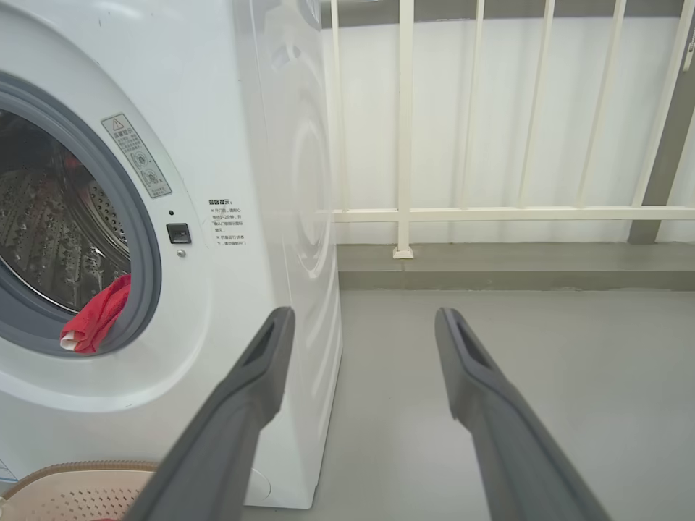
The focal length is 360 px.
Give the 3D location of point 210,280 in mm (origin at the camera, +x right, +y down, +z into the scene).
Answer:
(-148, 22, 381)

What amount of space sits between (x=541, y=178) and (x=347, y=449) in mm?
1124

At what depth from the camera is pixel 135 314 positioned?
1.384ft

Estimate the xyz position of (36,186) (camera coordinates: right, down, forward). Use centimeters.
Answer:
(-60.5, -14.4, 69.1)

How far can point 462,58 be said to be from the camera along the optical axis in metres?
1.177

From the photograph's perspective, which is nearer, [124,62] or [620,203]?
[124,62]

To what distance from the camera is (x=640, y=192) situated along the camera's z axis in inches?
45.83

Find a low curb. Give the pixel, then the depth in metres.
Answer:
(541, 267), 1.190 metres

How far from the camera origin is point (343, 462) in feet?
2.062

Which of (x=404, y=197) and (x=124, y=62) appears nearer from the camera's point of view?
(x=124, y=62)

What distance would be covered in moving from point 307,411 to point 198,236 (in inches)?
11.78

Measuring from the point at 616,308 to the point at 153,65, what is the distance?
4.150ft

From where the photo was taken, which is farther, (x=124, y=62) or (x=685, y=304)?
(x=685, y=304)

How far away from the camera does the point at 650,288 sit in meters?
1.133

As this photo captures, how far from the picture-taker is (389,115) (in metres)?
1.259

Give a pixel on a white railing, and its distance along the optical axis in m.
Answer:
[541,214], 1.239 m

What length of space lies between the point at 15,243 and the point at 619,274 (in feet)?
5.131

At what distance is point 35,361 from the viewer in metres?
0.475

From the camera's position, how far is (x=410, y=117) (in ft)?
3.800
